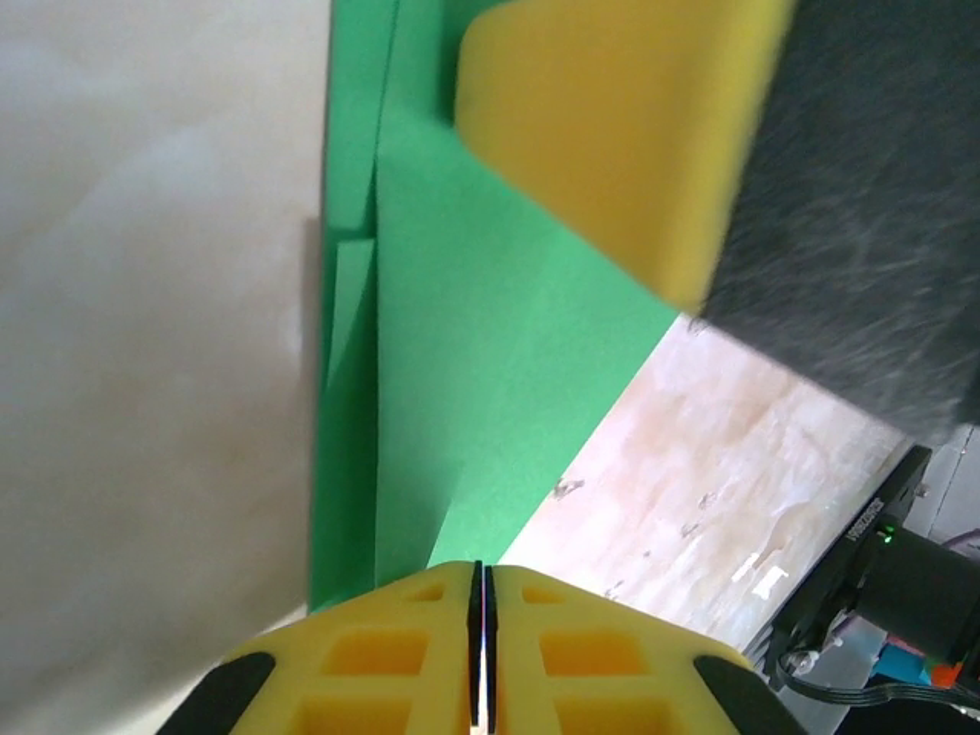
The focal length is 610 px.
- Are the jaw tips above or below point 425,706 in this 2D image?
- Above.
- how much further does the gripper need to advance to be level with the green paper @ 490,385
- About 0.010 m.
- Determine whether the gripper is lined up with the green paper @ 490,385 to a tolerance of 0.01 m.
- No.
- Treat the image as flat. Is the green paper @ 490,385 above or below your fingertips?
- Above.
